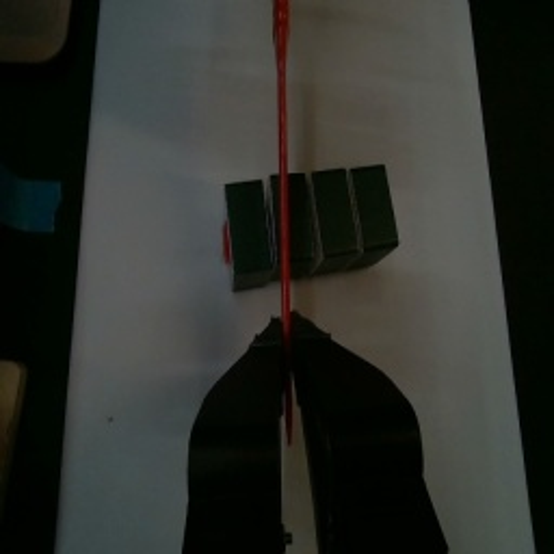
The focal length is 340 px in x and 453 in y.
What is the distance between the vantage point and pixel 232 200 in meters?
0.156

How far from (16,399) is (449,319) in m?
0.232

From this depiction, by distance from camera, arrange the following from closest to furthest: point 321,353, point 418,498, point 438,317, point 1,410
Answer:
point 418,498 → point 321,353 → point 1,410 → point 438,317

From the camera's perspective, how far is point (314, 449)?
0.355ft

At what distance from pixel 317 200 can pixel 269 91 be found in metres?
0.077

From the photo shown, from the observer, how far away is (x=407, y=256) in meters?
0.198

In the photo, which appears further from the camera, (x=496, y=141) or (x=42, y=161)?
(x=496, y=141)

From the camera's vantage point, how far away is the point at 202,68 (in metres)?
0.198

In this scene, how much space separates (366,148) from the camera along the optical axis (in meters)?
0.205

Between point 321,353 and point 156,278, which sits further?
point 156,278

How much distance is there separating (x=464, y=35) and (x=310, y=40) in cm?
10.9

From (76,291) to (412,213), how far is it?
19.2 cm

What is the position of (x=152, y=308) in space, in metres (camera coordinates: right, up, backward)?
(-0.066, -0.010, -0.175)

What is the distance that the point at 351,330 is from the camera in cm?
18.7

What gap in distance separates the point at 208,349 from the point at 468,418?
149mm

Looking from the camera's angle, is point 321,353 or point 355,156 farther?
point 355,156

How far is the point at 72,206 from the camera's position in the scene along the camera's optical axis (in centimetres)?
17.7

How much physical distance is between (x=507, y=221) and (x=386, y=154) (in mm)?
85

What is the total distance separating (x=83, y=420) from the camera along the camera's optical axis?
16.4 centimetres

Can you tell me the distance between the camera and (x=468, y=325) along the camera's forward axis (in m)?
0.197

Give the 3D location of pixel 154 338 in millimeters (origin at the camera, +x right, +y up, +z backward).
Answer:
(-64, -22, -173)

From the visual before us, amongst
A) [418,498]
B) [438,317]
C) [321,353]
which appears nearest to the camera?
[418,498]

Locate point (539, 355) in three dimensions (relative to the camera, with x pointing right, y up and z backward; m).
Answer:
(0.159, -0.033, -0.200)
